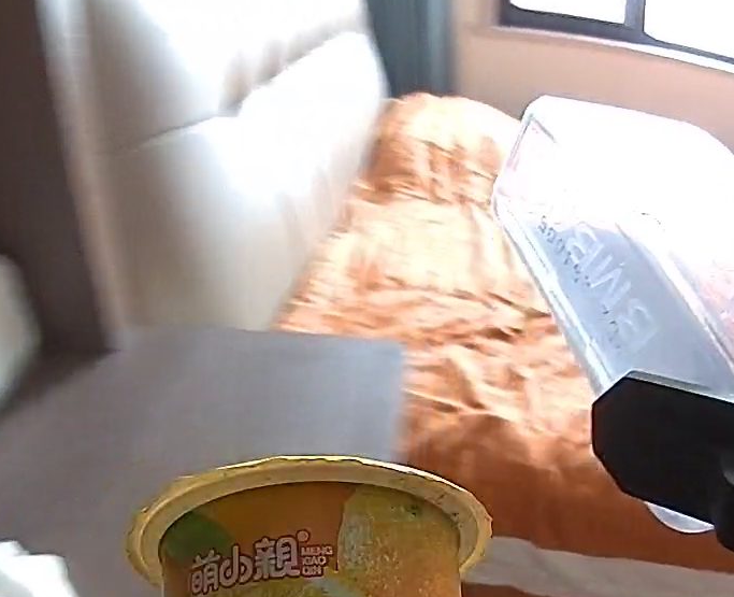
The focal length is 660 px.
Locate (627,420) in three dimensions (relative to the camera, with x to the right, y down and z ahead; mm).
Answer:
(36, 15, 86)

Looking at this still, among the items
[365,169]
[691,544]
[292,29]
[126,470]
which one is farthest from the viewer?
[365,169]

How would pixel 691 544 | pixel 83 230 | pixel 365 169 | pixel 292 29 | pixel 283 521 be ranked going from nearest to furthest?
pixel 283 521 → pixel 83 230 → pixel 691 544 → pixel 292 29 → pixel 365 169

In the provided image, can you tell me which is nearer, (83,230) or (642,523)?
(83,230)

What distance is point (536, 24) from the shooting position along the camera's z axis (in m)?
2.26

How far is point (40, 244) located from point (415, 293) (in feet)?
2.35

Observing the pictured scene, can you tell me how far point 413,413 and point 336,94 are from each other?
842mm

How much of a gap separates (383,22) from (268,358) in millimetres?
1953

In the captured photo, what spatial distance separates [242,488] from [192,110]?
68.2 centimetres

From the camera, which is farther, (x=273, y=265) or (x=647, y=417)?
(x=273, y=265)

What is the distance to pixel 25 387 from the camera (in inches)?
16.08

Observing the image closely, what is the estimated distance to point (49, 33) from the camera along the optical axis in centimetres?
34.3

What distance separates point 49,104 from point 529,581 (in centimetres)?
72.6

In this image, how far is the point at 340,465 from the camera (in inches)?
3.16

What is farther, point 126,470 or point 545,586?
point 545,586

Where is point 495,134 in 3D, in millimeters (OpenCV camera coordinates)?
(343, -448, 1723)

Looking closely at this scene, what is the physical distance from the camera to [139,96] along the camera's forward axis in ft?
2.02

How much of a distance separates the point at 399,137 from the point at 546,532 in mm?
1170

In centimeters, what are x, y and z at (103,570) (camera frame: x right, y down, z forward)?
(-12.5, 12.4, 27.5)

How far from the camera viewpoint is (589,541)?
28.62 inches

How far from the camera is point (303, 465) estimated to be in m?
0.08

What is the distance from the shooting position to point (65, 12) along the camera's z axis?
1.149 ft

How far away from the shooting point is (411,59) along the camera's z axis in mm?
2178
